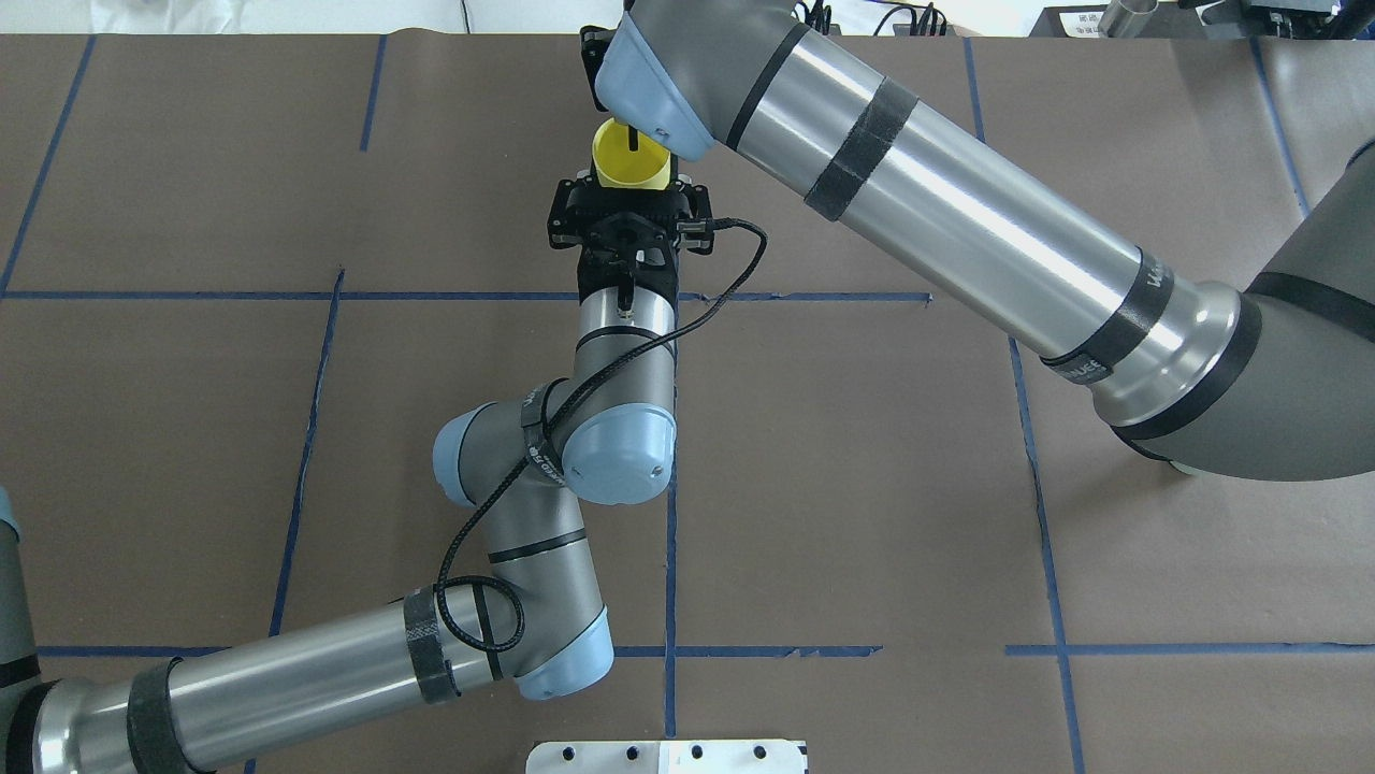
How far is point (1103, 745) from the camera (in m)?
0.731
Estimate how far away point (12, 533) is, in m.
0.508
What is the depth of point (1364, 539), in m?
0.800
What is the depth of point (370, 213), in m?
0.933
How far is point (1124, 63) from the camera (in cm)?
102.8
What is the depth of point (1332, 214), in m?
0.395
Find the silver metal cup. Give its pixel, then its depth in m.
(1120, 18), 1.076 m
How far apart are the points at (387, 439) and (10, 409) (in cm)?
42.3
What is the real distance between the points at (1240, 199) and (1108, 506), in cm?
46.0
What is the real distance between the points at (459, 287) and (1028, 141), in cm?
75.0
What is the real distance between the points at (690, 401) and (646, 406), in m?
0.343
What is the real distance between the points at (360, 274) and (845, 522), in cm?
63.5
